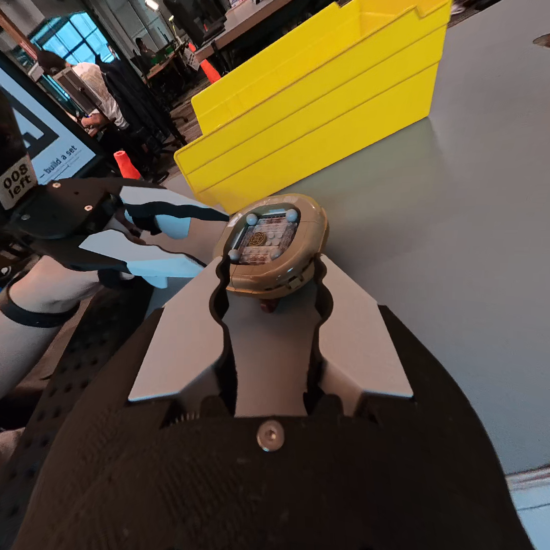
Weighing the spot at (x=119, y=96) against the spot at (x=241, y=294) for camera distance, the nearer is the spot at (x=241, y=294).
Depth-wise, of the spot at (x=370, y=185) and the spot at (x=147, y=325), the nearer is the spot at (x=147, y=325).
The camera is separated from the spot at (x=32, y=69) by 2.69 m.
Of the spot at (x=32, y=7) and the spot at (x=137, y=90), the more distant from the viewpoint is the spot at (x=32, y=7).
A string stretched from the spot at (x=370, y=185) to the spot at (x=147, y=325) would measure 0.24 m.
